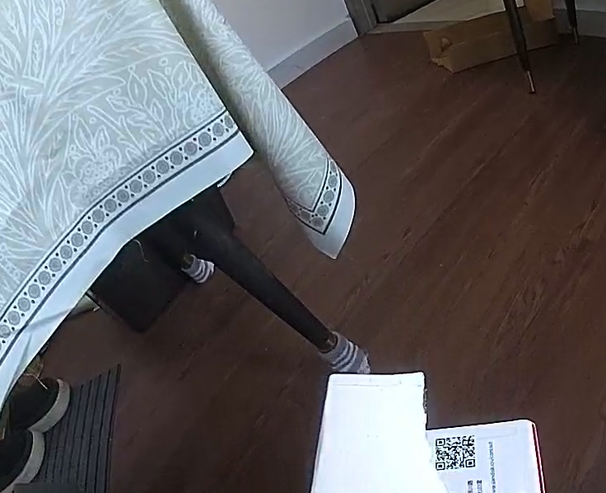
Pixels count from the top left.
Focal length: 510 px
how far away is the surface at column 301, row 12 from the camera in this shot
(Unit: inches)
~76.9in
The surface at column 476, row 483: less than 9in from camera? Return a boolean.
true
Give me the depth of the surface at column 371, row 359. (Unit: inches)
~30.7in
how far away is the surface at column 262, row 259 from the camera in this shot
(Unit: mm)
~1125mm
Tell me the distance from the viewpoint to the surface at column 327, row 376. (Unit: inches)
~31.3in
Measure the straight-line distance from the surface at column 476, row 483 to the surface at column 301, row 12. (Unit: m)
~2.123m
